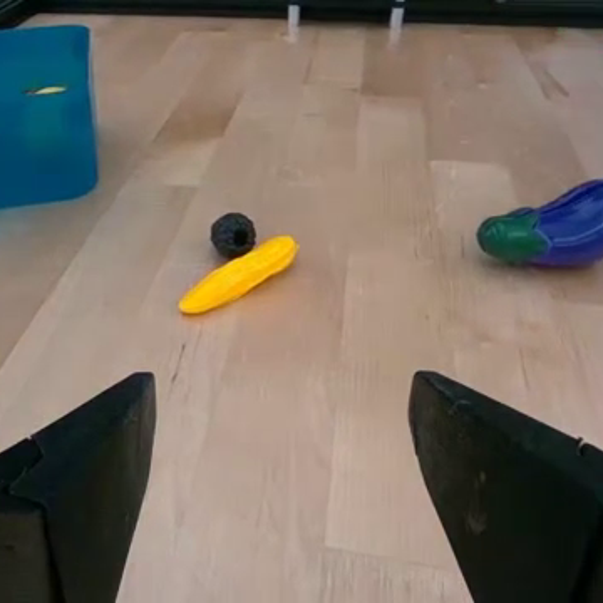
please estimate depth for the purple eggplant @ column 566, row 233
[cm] 24.4 cm
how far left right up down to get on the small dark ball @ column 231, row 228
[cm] 0.7 cm to the left / 0.1 cm up
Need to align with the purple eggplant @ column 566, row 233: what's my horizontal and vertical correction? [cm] 14.5 cm to the right / 0.3 cm up
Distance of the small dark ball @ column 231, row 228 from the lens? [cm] 26.4 cm
